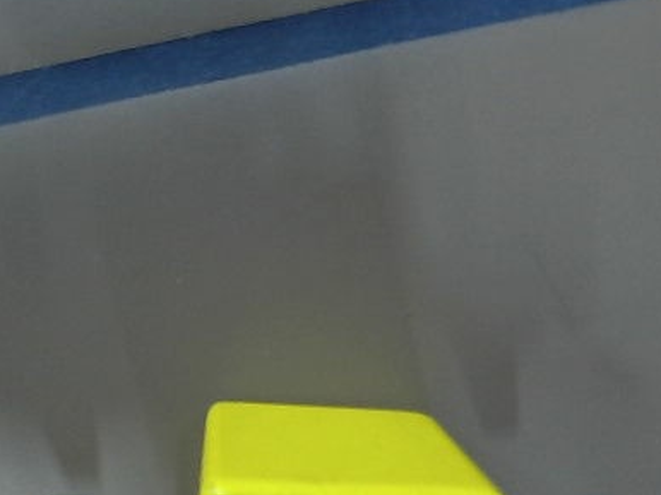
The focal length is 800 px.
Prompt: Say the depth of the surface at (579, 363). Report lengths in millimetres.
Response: Approx. 187 millimetres.

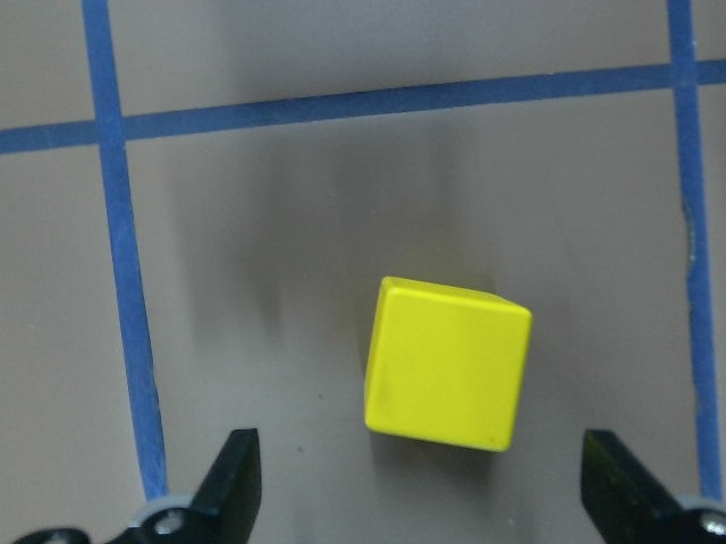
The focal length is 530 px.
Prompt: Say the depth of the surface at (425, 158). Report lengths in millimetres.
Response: Approx. 221 millimetres.

